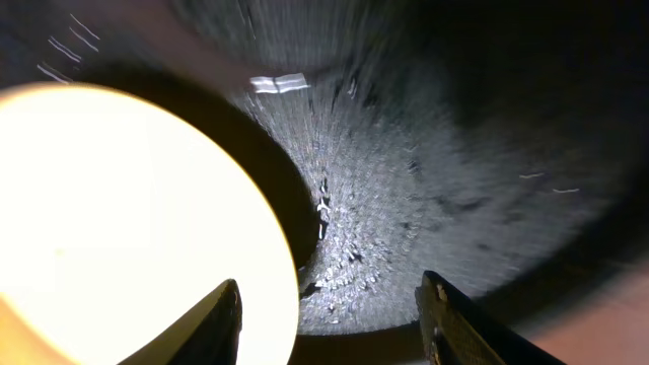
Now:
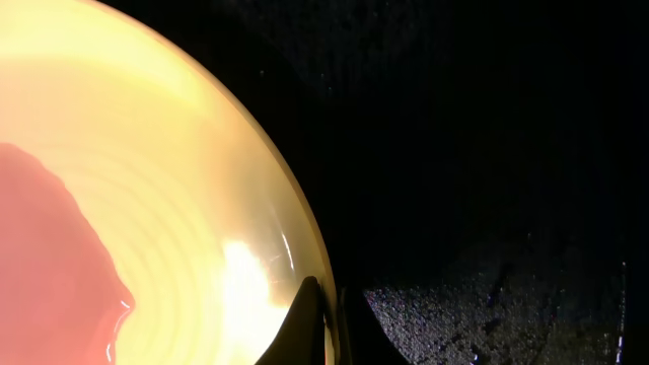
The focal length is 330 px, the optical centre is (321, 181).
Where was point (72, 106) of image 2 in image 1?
out of view
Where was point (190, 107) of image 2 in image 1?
out of view
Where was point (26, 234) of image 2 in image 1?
out of view
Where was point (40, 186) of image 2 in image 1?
out of view
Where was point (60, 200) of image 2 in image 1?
out of view
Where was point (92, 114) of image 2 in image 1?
out of view
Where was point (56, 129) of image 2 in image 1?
out of view
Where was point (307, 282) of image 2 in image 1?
on the gripper
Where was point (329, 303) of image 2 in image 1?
on the gripper
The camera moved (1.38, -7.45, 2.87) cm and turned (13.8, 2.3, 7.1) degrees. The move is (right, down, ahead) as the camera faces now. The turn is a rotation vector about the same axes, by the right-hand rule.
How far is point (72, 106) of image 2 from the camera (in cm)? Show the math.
Same point in image 1: out of view, so can't triangulate
Estimated depth: about 9.9 cm
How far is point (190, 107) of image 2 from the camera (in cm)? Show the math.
Same point in image 1: out of view, so can't triangulate
Estimated depth: about 9.5 cm
